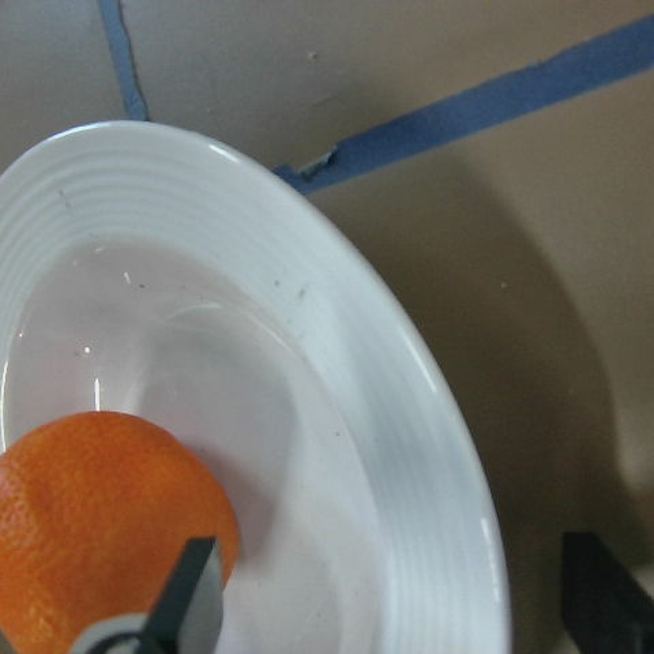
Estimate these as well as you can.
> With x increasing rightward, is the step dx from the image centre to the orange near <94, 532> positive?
no
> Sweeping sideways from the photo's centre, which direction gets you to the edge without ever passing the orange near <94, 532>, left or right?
right
